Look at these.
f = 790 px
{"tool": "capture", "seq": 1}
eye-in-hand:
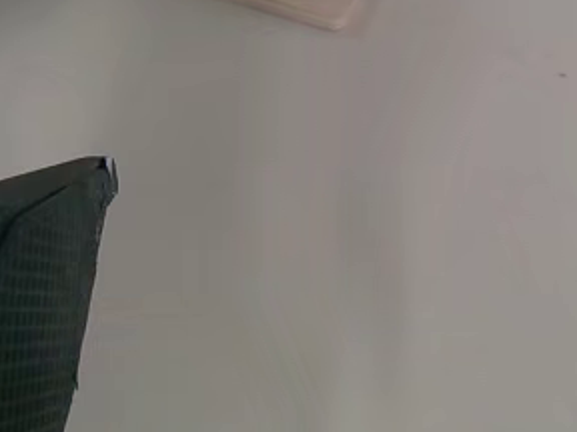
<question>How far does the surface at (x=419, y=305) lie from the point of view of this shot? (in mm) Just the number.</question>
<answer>246</answer>
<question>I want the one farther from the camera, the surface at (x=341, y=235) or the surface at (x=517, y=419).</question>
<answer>surface at (x=341, y=235)</answer>
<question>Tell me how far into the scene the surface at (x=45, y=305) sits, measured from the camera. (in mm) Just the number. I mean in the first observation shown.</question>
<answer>83</answer>
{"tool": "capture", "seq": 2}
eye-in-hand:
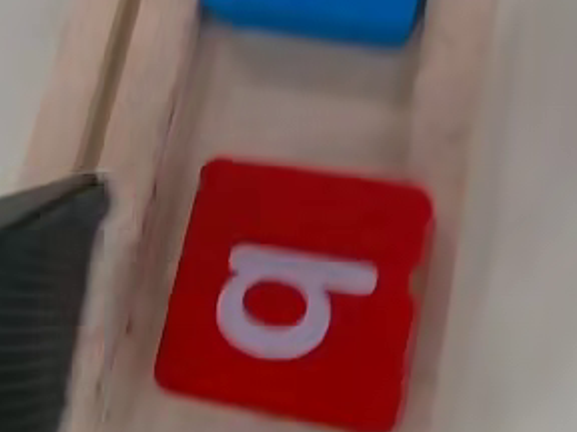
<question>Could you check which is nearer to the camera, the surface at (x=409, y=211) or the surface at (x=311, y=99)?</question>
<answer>surface at (x=409, y=211)</answer>
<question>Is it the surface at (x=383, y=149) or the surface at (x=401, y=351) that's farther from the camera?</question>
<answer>surface at (x=383, y=149)</answer>
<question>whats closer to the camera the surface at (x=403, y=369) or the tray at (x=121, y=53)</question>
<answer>surface at (x=403, y=369)</answer>
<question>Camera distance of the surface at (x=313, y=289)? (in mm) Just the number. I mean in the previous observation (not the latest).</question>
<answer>248</answer>
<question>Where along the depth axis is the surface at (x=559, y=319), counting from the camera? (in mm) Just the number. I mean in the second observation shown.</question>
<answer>128</answer>
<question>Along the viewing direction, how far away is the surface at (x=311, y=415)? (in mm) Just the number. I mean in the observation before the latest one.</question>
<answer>222</answer>
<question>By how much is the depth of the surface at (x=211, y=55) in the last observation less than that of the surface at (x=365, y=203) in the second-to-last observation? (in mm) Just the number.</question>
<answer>140</answer>
